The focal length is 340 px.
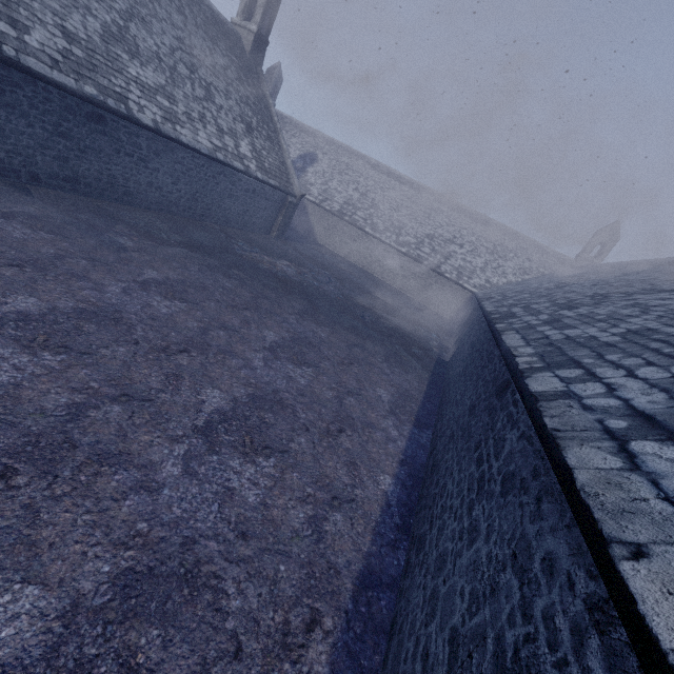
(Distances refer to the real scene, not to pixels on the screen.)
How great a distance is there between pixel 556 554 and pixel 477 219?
3363cm

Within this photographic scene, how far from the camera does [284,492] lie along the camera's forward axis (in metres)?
4.61

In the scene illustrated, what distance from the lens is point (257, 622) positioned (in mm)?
3156

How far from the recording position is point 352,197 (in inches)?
1209

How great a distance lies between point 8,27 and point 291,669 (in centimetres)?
1371

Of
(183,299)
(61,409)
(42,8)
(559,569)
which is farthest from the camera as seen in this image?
(42,8)

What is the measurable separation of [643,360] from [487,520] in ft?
8.33

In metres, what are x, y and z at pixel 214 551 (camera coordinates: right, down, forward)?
(-1.28, 2.24, 3.52)

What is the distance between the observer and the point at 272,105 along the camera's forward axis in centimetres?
2069

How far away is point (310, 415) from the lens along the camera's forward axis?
647 cm

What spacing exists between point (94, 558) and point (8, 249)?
6.50 meters

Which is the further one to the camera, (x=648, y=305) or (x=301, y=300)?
(x=301, y=300)

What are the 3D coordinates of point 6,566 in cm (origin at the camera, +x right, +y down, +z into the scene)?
(-263, 182, 268)

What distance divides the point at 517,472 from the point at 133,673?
11.5 feet

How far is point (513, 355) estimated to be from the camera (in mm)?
5125

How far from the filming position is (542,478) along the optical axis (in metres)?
2.74

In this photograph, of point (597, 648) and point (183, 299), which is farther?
point (183, 299)

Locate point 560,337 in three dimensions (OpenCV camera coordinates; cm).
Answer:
(376, 1, 566)

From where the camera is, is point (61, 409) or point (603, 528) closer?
point (603, 528)

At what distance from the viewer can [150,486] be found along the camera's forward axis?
379cm

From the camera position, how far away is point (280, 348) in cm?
836

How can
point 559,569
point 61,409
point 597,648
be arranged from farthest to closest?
point 61,409 > point 559,569 > point 597,648

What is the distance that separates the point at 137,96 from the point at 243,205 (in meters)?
6.96
